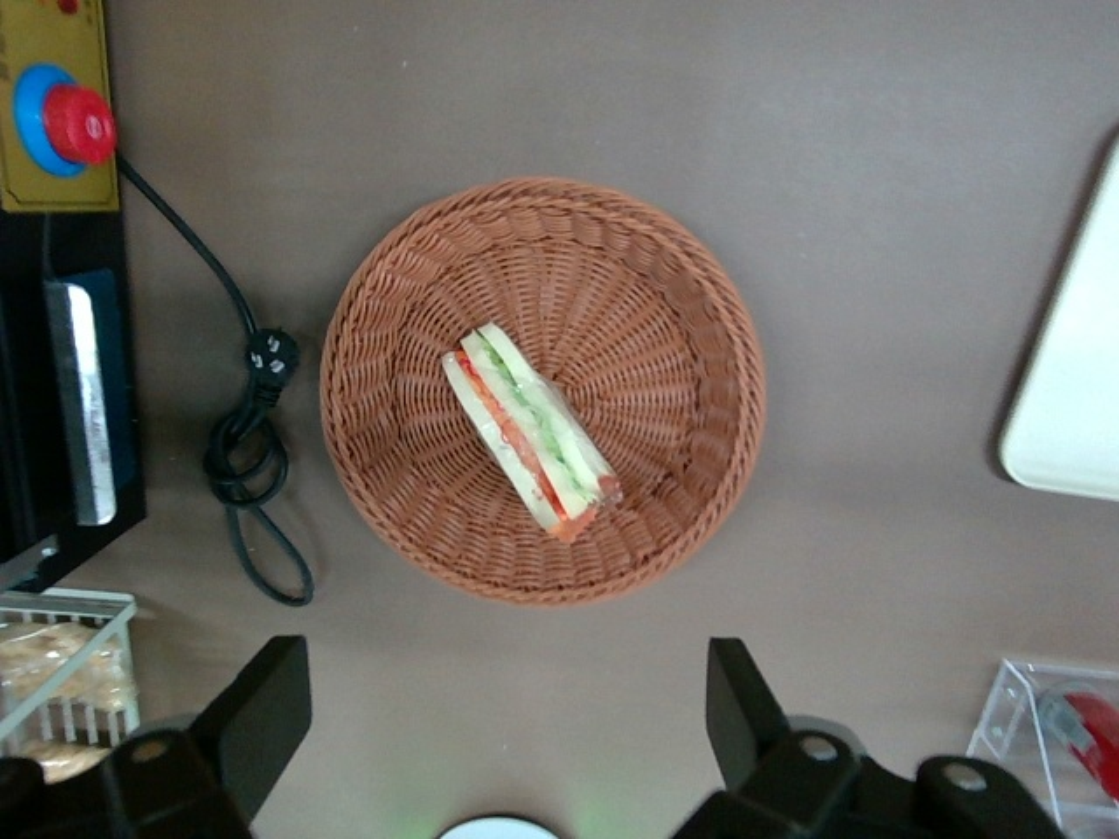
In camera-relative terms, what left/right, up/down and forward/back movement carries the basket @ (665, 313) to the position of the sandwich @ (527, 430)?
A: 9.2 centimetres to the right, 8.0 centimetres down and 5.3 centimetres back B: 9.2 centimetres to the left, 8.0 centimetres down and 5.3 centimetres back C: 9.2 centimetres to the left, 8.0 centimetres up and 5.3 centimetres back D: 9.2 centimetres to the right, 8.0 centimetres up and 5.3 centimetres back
B
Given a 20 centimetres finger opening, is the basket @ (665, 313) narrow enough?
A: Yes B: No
B
